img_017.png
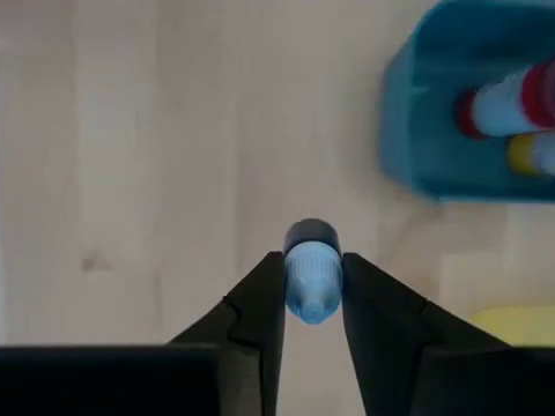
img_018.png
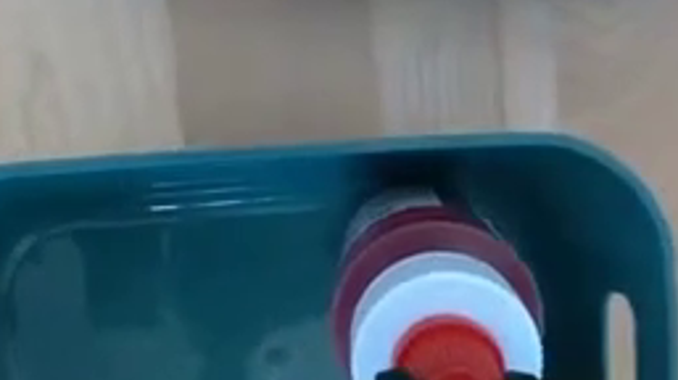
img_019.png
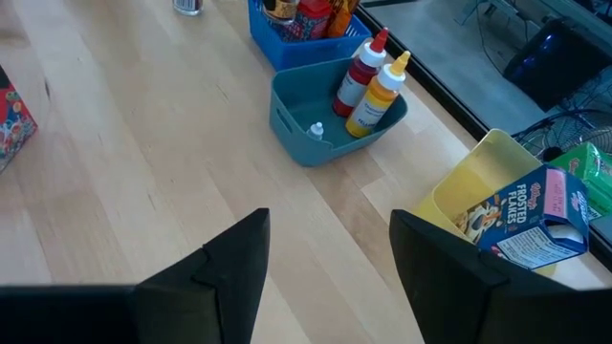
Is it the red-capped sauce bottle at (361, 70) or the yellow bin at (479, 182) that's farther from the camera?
the yellow bin
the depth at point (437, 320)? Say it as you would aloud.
eight centimetres
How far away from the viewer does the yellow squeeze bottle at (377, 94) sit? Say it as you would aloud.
thirty-four centimetres
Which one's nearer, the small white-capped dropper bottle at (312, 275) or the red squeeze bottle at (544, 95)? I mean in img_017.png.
the small white-capped dropper bottle
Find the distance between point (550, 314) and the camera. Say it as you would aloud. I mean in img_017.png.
twenty-seven centimetres
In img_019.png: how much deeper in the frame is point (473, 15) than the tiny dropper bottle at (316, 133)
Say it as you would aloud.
two hundred sixty-four centimetres
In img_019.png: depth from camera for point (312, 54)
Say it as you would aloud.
forty-two centimetres
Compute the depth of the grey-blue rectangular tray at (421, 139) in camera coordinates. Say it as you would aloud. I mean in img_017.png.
twenty-five centimetres
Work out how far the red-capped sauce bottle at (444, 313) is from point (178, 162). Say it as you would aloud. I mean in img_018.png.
six centimetres
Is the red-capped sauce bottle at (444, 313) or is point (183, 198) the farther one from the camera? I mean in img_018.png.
point (183, 198)
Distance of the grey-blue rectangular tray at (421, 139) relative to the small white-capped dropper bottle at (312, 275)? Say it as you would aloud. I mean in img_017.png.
eighteen centimetres
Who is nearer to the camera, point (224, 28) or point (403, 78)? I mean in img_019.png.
point (403, 78)
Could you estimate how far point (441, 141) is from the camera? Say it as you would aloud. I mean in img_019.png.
forty-five centimetres
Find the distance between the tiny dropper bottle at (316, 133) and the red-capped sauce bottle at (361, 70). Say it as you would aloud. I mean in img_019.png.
ten centimetres
